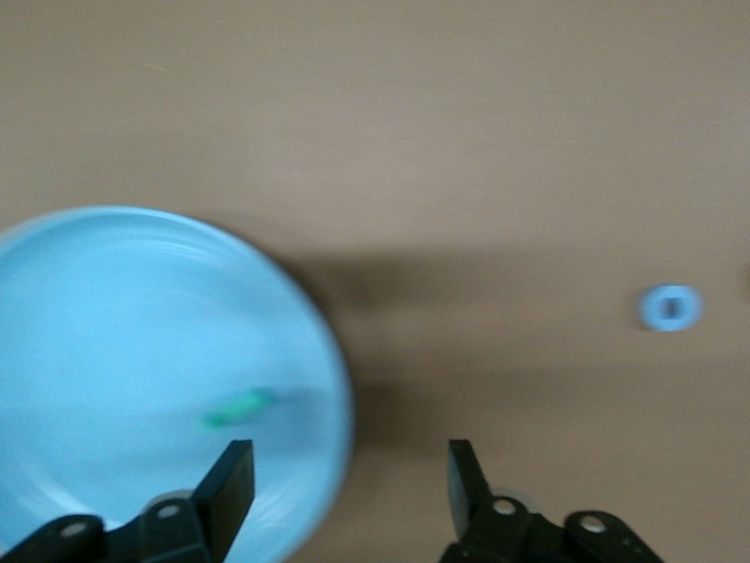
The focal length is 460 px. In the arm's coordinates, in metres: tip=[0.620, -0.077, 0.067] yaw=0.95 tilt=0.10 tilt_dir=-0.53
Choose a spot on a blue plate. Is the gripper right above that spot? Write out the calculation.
Blue plate: at (106, 304)
Going straight down, the gripper lands at: (357, 379)
Gap right in the picture ~ -0.123 m
Gap up in the picture ~ 0.045 m
Picture right, in the arm's axes = (cos(yaw), sin(yaw)) = (cos(0.95), sin(0.95)) = (0.582, 0.813)
Picture up, in the arm's axes = (-sin(yaw), cos(yaw)) = (-0.813, 0.582)
Move = gap right * picture right + gap up * picture up = -0.123 * (0.582, 0.813) + 0.045 * (-0.813, 0.582) = (-0.108, -0.074) m
New position = tip + move = (0.620, -0.077) + (-0.108, -0.074) = (0.512, -0.151) m
Distance to move = sqrt((-0.108)**2 + (-0.074)**2) = 0.131 m
Lined up (within 0.02 m)? 0.131 >= 0.02, so no
